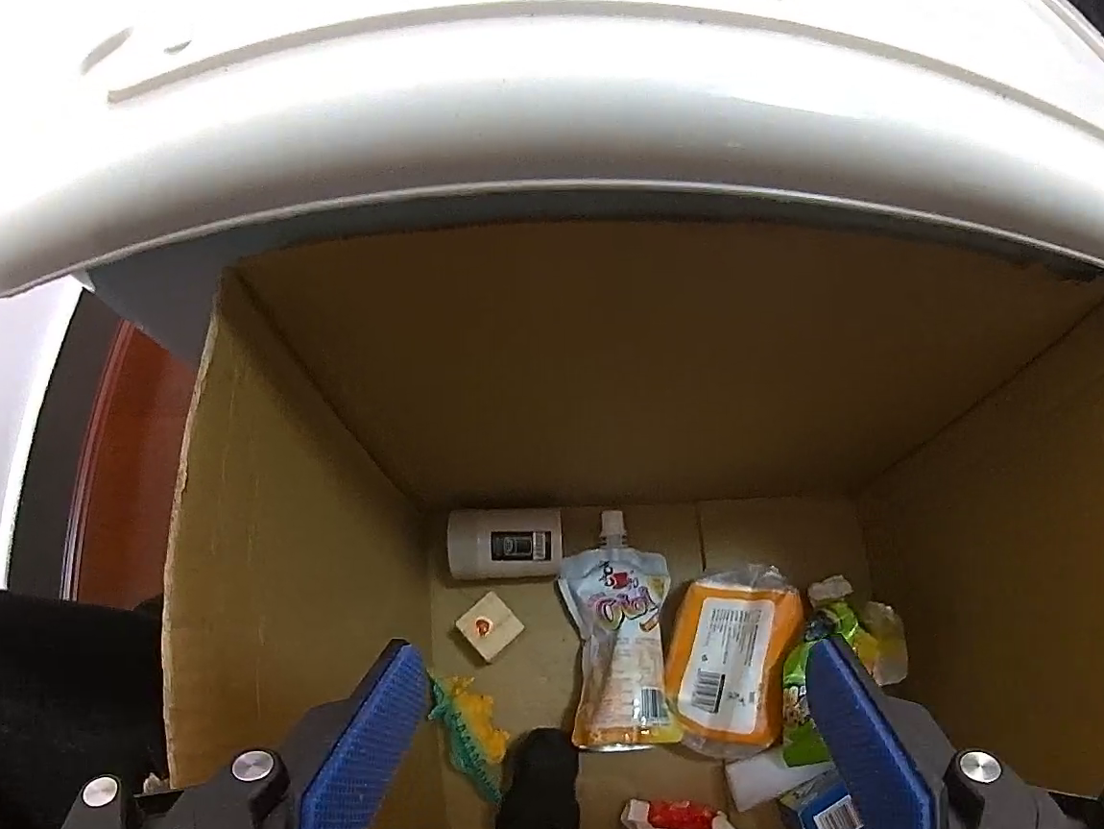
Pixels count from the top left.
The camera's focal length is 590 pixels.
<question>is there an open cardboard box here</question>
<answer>yes</answer>
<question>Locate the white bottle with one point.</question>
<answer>(505,543)</answer>
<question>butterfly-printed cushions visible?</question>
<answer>no</answer>
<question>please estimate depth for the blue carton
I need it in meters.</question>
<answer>0.339 m</answer>
